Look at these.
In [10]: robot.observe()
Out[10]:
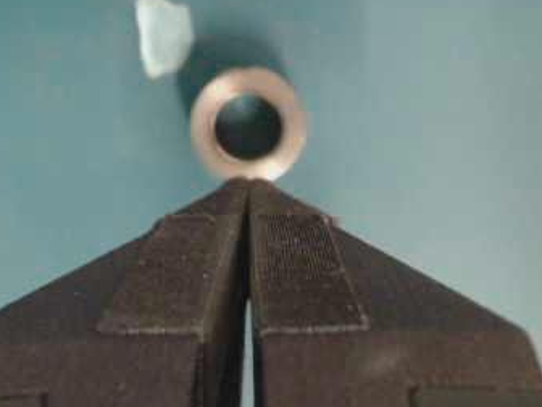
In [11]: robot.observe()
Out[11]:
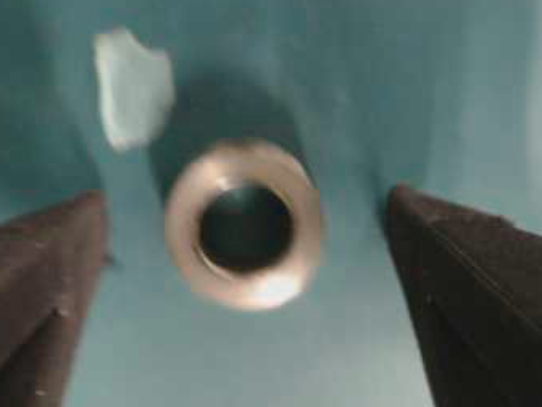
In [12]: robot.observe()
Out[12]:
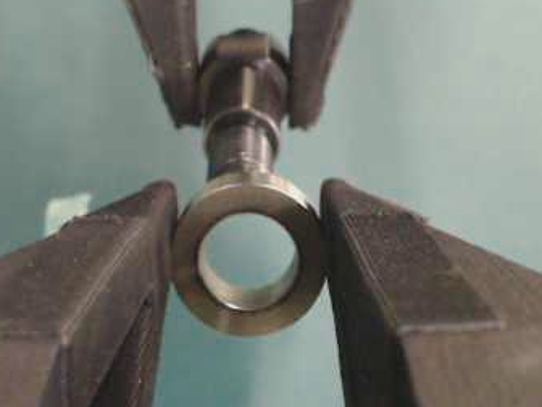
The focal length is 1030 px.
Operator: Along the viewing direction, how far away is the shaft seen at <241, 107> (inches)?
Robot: 6.3 in.
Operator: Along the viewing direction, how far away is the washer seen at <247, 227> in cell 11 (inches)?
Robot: 6.4 in.
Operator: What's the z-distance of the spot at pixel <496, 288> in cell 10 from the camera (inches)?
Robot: 9.0 in.
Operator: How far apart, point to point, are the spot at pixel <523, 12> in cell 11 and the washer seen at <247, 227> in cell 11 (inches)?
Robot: 2.1 in.
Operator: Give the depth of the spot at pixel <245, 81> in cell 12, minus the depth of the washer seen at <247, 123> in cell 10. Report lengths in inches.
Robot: -2.2 in.
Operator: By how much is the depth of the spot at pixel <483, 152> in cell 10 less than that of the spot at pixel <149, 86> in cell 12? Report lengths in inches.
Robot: 1.9 in.
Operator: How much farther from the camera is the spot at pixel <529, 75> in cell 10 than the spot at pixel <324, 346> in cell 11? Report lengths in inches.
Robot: 2.1 in.
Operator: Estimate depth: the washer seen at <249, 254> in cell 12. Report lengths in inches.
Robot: 9.8 in.
